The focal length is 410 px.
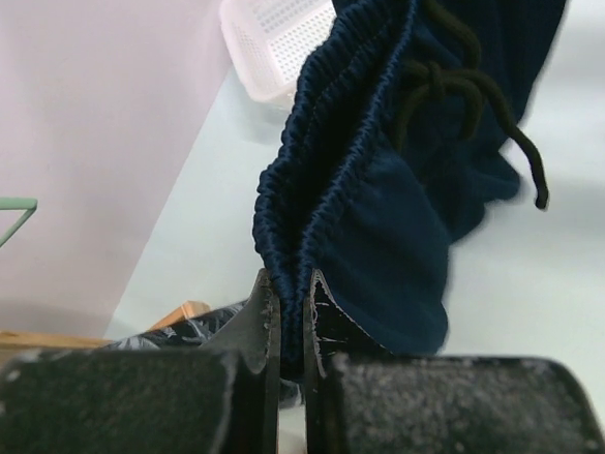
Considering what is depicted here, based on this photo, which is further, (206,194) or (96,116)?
(206,194)

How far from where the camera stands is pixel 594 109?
514mm

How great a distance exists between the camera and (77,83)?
0.544 metres

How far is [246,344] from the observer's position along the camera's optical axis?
80 mm

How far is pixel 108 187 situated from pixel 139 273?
0.167 m

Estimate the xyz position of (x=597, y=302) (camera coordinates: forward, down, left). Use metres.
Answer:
(0.453, 0.085, -0.332)

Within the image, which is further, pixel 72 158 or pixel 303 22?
pixel 303 22

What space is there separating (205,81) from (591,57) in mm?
600

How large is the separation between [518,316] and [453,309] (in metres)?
0.073

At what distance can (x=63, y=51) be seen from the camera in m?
0.519

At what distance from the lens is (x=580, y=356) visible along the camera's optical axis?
1.455 feet

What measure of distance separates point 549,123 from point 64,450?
0.623m

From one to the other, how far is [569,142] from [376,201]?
1.551 feet

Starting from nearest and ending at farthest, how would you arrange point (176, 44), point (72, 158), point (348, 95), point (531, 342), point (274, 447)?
point (274, 447)
point (348, 95)
point (531, 342)
point (72, 158)
point (176, 44)

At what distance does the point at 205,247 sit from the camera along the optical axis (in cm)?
67.6

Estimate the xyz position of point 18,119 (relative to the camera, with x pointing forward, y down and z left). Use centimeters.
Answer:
(49.5, -13.4, 35.4)

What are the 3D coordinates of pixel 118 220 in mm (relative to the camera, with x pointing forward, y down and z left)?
(664, -10, 305)

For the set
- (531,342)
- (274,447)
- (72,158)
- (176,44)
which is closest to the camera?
(274,447)

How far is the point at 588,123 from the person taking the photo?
51.1cm

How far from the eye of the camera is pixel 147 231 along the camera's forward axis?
0.723 m

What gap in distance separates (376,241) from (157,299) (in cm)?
58.9

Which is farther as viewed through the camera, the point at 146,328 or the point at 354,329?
the point at 146,328

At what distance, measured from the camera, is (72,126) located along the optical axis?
556mm
